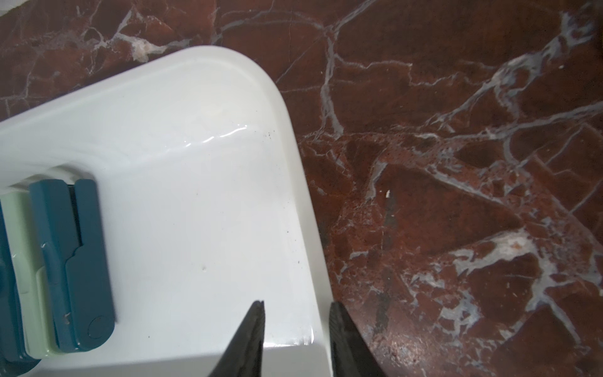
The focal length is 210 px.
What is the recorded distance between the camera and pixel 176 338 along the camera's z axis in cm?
19.2

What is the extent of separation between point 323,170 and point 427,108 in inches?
3.42

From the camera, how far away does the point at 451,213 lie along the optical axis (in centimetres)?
15.3

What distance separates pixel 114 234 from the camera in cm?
20.4

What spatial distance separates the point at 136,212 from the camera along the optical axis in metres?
0.200

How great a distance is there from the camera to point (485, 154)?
15.0 cm

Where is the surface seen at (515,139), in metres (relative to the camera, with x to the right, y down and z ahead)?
(0.153, -0.033, 0.146)

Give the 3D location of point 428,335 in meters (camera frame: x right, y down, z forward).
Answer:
(0.098, 0.100, 0.155)

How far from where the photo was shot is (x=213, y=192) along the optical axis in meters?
0.185

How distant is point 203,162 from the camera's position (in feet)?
0.611

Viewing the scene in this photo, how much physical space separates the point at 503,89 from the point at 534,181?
63 mm

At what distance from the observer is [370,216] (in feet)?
0.537

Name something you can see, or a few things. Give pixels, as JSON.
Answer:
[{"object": "box", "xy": [287, 130]}]

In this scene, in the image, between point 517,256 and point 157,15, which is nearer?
point 517,256

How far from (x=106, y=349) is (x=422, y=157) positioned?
329mm

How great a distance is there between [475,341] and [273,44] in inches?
10.31
